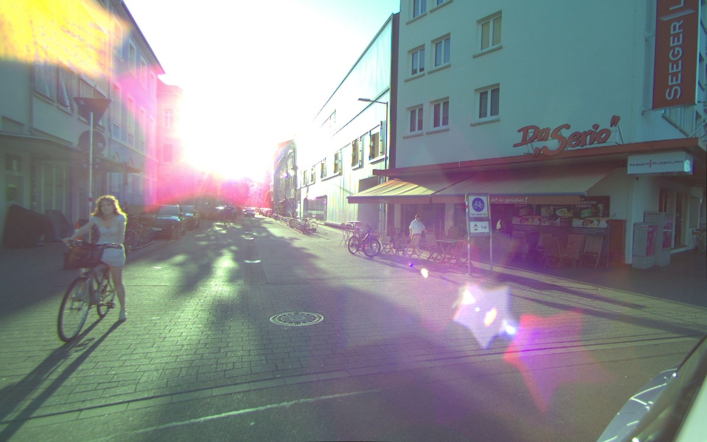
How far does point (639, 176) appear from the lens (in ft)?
37.5

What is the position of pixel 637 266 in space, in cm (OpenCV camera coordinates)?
(884, 146, 1117)

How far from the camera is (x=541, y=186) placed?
10625 millimetres

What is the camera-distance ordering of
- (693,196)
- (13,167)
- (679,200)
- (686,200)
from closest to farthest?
(13,167)
(679,200)
(686,200)
(693,196)

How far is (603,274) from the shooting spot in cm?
980

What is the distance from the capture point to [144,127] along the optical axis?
26914 millimetres

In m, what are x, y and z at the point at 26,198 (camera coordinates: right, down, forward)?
(-10.96, -0.60, 12.42)

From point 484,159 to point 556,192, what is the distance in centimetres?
393

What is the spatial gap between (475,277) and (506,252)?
595 centimetres

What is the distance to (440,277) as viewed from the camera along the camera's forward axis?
9.17 meters

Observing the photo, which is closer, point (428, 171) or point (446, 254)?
point (446, 254)

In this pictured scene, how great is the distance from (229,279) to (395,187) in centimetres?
952

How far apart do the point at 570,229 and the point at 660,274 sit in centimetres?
279

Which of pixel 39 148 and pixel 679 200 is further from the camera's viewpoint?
pixel 679 200

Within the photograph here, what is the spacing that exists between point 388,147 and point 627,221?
11478 millimetres

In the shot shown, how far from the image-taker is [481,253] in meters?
13.4

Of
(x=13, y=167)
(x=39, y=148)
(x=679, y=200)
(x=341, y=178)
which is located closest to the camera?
(x=39, y=148)

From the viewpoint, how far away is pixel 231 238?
20.7 meters

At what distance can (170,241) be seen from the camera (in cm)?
1646

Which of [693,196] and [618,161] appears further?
[693,196]

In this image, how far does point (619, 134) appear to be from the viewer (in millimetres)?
10240

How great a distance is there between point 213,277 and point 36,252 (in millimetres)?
6215

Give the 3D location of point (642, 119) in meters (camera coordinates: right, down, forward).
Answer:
(9.17, -2.93, 11.40)
